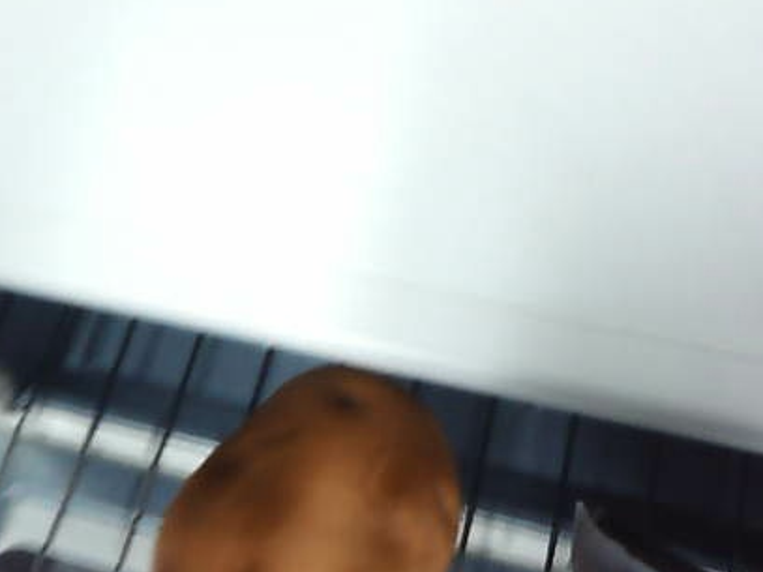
> Euclidean distance, fingertips → the potato located at (x=306, y=542)?
4.2 centimetres.
